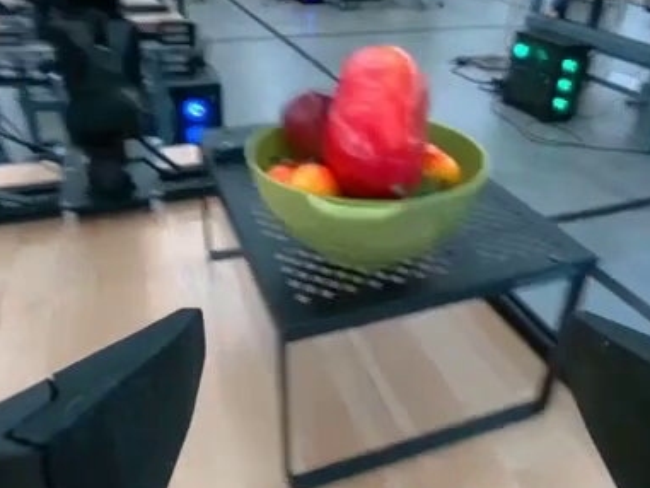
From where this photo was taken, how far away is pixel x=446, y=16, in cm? Estimated at 560.8 cm.
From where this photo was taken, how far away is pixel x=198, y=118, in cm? Estimated at 244.3 cm.
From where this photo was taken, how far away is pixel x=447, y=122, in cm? Estimated at 345.9 cm.
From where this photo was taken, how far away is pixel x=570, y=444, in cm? Estimated at 43.2 cm.
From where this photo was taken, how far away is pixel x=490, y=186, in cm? Estimated at 47.1 cm.
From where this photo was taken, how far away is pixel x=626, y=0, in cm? Estimated at 333.0 cm.
